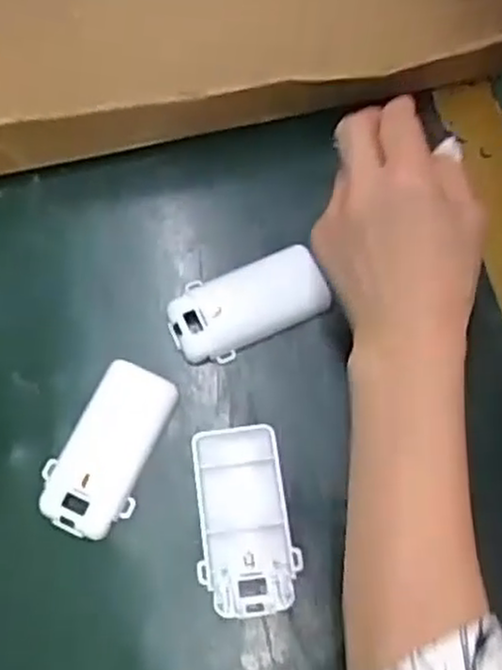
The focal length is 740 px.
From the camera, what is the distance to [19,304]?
0.442 m

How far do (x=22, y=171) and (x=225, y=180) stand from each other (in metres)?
0.129

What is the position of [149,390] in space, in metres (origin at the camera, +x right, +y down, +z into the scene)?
(-0.058, 0.032, 0.420)

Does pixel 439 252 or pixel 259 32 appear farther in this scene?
pixel 259 32

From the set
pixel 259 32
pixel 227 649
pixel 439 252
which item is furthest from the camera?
pixel 259 32

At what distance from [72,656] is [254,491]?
0.409 ft

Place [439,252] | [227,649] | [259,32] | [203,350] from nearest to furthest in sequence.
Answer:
[439,252], [227,649], [203,350], [259,32]

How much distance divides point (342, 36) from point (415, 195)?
385mm

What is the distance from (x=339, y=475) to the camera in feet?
1.355

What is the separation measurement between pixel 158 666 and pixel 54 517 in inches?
3.66

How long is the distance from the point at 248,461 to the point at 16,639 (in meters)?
0.150

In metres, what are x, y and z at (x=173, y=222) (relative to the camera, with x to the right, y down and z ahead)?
(-0.048, -0.070, 0.455)

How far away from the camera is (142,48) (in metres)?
0.635

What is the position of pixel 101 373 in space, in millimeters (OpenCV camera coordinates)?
(-86, 22, 428)

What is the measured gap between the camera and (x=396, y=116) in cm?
35.3

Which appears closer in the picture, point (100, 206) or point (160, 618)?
point (160, 618)

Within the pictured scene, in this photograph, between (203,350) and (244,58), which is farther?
(244,58)

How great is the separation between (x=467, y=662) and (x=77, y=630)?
207mm

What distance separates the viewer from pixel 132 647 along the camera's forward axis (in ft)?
1.278

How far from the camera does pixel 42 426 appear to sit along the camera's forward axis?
41.7 cm

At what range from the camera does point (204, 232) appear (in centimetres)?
45.4

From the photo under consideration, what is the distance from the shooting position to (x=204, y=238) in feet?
1.488

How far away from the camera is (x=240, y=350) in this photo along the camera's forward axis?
434 mm
